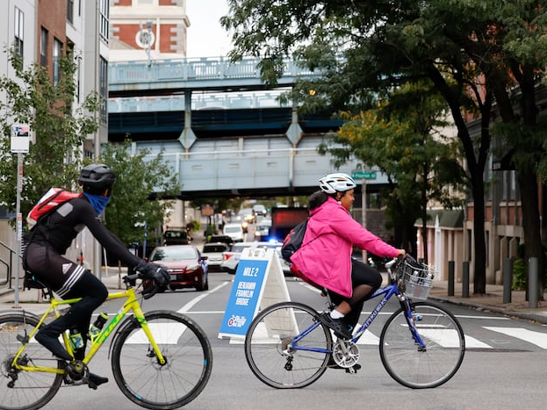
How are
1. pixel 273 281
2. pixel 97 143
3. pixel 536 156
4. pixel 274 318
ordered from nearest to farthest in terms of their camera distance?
pixel 274 318, pixel 273 281, pixel 536 156, pixel 97 143

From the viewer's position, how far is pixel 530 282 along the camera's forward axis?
21111 millimetres

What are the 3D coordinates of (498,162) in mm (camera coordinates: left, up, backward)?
(-5662, 1062, -27504)

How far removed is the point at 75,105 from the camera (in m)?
40.8

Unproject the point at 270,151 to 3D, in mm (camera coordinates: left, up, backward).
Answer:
(134, 2724, -55549)

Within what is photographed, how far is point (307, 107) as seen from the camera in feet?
84.5

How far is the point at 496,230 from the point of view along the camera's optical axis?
40.5 meters

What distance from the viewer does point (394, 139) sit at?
128ft

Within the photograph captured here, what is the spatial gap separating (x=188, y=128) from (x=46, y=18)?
106 ft

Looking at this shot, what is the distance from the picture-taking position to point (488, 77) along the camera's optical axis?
2370 cm

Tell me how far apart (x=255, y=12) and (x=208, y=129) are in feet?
145

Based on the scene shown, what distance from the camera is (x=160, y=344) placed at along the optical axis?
25.7 ft

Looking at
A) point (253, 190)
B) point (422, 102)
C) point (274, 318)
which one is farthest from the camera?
point (253, 190)

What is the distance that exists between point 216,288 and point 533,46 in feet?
55.6

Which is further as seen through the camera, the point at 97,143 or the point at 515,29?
the point at 97,143

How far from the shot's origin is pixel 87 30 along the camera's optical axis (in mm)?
42380

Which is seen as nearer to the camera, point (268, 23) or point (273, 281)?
point (273, 281)

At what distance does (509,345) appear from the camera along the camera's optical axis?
13.8 meters

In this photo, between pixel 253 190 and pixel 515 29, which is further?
pixel 253 190

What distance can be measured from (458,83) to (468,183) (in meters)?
4.61

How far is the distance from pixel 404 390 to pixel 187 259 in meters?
22.5

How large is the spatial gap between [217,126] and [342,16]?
145 feet

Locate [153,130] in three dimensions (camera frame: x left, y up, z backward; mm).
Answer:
(7509, 4659, -68173)
